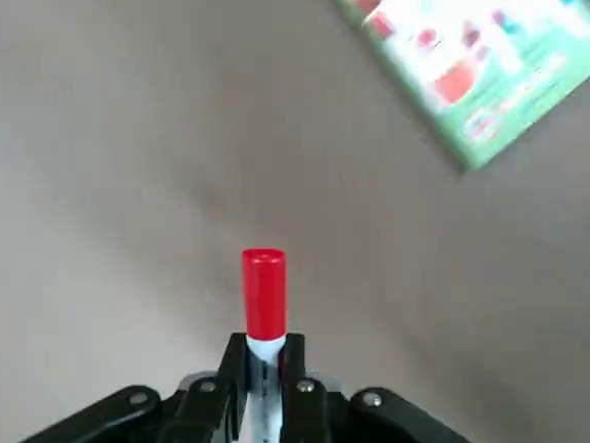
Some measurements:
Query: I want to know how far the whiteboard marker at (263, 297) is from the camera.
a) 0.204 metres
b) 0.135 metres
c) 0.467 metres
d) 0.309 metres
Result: b)
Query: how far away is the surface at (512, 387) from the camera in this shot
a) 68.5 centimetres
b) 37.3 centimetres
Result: b)
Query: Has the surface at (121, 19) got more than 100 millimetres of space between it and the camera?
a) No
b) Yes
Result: b)
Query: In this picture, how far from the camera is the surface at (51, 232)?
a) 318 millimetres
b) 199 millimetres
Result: a)
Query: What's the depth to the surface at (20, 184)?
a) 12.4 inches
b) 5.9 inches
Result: a)
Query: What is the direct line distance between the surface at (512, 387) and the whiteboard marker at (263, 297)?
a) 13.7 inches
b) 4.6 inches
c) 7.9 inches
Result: a)
